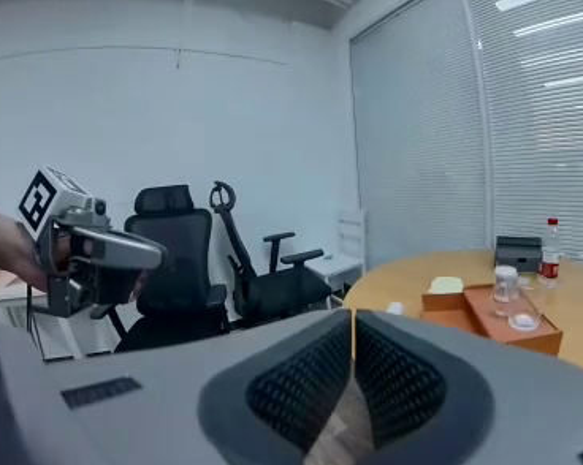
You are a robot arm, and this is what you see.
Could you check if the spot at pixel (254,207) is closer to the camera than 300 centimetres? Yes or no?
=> Yes
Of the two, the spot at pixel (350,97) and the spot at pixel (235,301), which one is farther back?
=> The spot at pixel (350,97)
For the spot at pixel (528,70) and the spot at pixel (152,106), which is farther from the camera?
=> The spot at pixel (152,106)
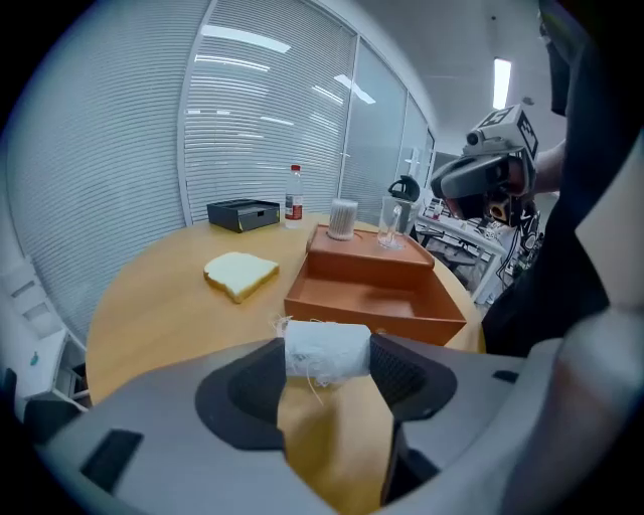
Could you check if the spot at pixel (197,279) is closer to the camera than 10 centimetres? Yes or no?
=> No
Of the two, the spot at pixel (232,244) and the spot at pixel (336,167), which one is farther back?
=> The spot at pixel (336,167)
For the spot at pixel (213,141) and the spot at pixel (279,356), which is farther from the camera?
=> The spot at pixel (213,141)
